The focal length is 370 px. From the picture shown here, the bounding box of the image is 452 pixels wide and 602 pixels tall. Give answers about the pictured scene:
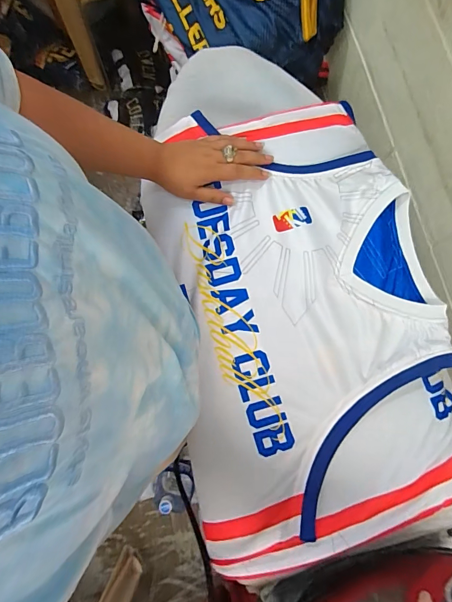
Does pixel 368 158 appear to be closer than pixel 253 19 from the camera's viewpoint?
Yes

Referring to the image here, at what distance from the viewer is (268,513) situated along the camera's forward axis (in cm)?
48.0

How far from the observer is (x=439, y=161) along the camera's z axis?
0.600m

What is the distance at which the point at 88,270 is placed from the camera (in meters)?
0.212

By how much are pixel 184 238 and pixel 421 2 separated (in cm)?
50.8

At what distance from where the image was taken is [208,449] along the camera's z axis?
50.4 cm

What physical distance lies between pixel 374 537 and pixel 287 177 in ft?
1.565

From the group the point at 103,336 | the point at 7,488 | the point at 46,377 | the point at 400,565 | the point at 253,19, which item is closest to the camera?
the point at 7,488

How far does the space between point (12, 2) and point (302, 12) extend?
1.138 meters

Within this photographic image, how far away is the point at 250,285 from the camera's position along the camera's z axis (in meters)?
0.506

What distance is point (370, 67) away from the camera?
682 mm

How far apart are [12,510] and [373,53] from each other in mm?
845

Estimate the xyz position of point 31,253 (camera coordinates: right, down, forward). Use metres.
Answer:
(-0.093, -0.025, 0.176)

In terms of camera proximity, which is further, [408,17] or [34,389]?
[408,17]

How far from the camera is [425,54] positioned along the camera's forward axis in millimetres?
539

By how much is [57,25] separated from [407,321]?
1533mm

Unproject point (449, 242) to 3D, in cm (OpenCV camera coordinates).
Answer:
(39.2, -10.8, 63.0)

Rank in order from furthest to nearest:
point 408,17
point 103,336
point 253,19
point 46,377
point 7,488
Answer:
point 253,19, point 408,17, point 103,336, point 46,377, point 7,488

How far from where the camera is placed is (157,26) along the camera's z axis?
90.1 cm

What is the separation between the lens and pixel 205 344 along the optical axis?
509mm

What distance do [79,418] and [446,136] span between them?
0.657 m

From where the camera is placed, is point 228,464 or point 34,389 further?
point 228,464

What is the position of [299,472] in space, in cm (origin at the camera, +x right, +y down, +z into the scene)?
(9.1, 20.6, 47.5)
